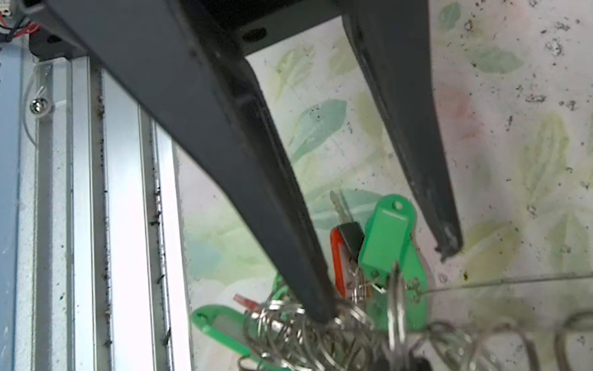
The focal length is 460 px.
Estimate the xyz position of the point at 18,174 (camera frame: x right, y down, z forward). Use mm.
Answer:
(-157, -10, 318)

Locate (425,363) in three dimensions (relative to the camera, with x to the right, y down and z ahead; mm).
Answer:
(24, 30, 87)

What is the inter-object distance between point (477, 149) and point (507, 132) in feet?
0.069

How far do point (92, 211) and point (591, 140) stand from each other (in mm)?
293

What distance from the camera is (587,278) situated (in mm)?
226

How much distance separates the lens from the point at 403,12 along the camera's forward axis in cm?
8.8

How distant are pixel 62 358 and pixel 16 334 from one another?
1.17 inches

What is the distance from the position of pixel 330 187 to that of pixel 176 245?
0.090m

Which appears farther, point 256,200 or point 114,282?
point 114,282

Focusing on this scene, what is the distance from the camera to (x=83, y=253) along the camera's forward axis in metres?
0.298

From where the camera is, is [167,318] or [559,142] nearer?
[559,142]

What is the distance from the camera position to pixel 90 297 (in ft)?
0.956

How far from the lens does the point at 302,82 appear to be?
11.44 inches

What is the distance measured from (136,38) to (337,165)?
19.0cm

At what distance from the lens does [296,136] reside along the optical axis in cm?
28.4

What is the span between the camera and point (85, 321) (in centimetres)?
28.8

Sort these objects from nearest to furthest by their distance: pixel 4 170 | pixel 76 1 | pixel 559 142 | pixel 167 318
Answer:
pixel 76 1, pixel 559 142, pixel 167 318, pixel 4 170

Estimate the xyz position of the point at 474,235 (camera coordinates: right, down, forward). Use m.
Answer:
(0.099, 0.026, 0.246)

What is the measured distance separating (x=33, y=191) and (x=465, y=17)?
27.8 cm

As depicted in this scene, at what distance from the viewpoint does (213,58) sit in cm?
9.7

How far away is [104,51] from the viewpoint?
92 millimetres

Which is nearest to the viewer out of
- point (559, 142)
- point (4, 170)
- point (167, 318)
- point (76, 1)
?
point (76, 1)
